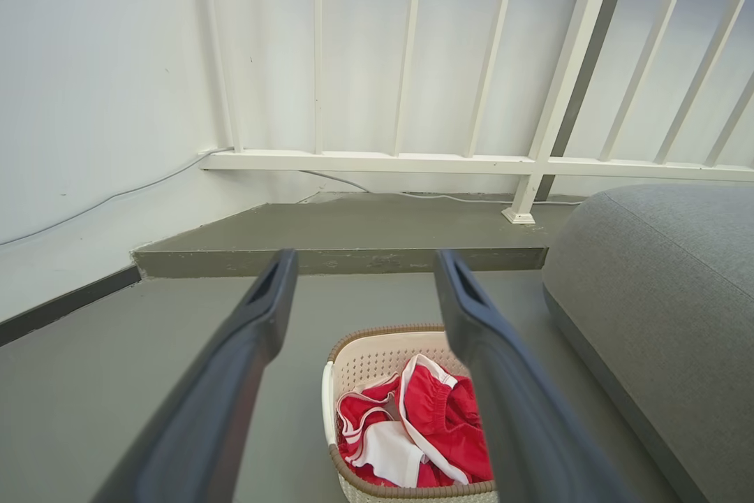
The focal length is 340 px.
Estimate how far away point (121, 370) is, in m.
0.59
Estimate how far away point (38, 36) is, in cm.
50.2
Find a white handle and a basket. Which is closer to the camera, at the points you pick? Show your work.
White handle: at (328, 404), depth ~ 40.5 cm
Basket: at (371, 353), depth ~ 53.7 cm
Compare the depths: 40.5 < 53.7
Closer: white handle
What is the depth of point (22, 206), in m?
0.57
